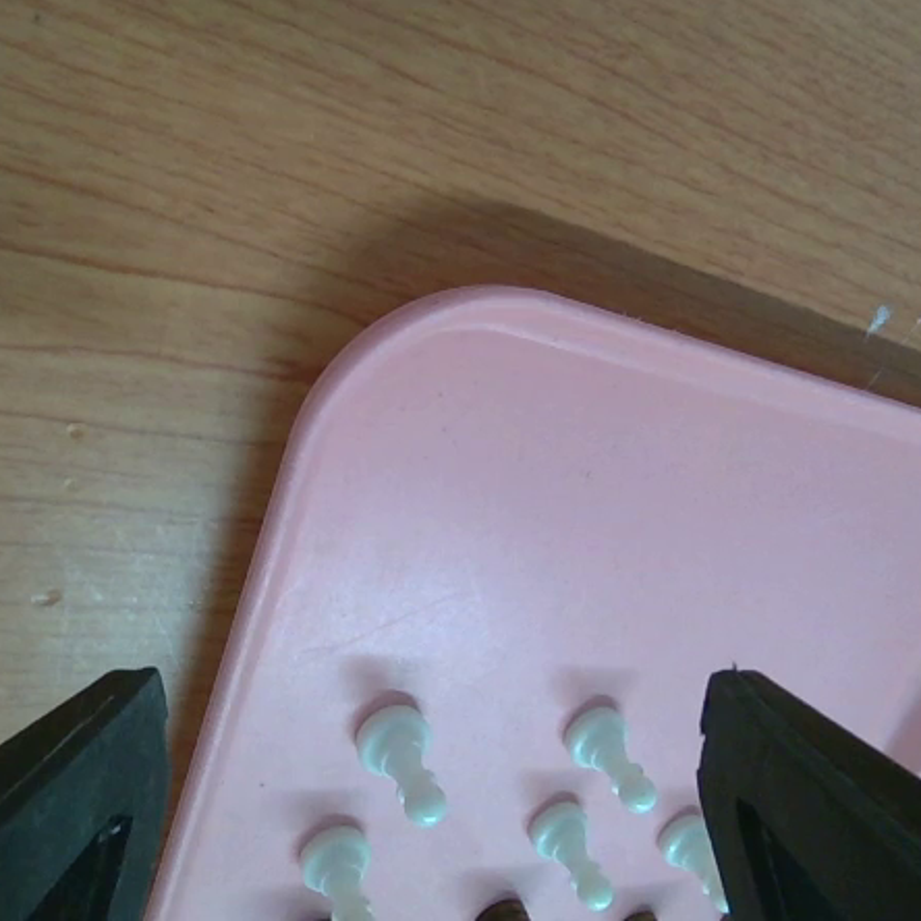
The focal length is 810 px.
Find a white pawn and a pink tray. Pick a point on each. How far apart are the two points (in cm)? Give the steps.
White pawn: pixel (596, 735), depth: about 18.9 cm
Pink tray: pixel (550, 505), depth: about 16.3 cm
Difference in the image plane: about 5.8 cm
Depth difference = 18.9 - 16.3 = 2.6 cm
Total distance = sqrt(difference in the image plane^2 + depth difference^2) = sqrt(5.8^2 + 2.6^2) = 6.4 cm
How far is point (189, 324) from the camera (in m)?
0.13
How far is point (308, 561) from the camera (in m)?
0.15
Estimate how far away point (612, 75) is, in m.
0.13
